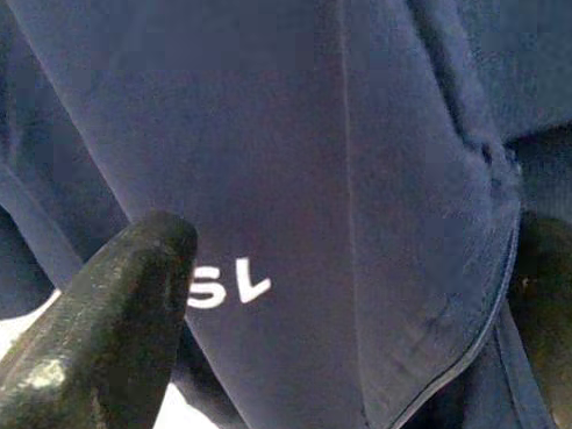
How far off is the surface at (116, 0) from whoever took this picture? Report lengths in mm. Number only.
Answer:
107
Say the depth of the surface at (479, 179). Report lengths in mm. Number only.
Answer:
70
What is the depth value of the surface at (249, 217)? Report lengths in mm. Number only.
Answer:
126
